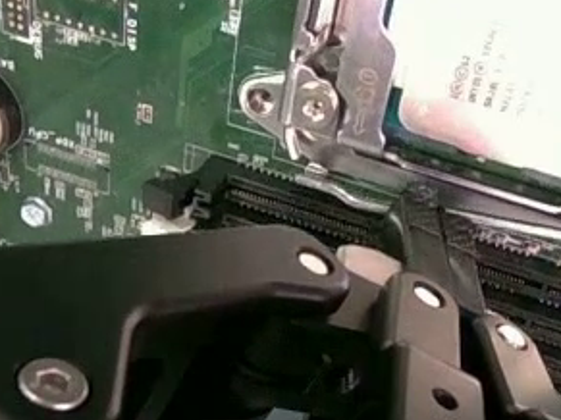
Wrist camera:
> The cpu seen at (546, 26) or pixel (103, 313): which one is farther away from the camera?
It would be the cpu seen at (546, 26).
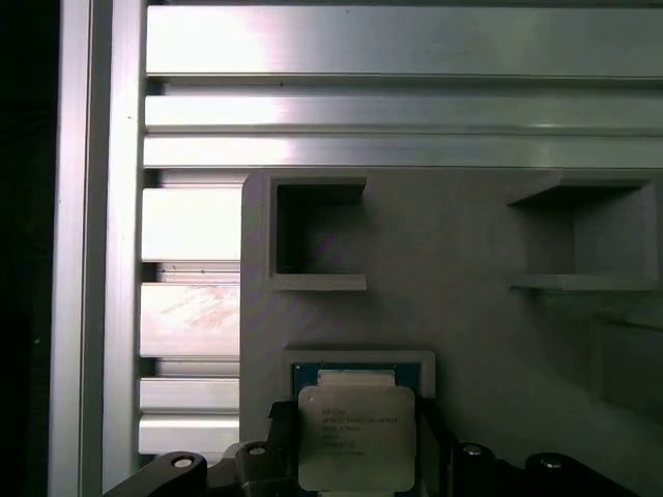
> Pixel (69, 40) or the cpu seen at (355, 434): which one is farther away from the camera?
It would be pixel (69, 40).
